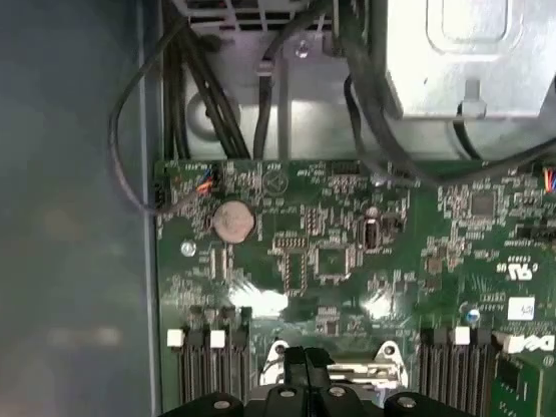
### Can the camera see the motherboard right now?
yes

### What distance is the spot at pixel (210, 169) from the camera at in centimeters? Reply in plain English.
It's 18.2 cm away.

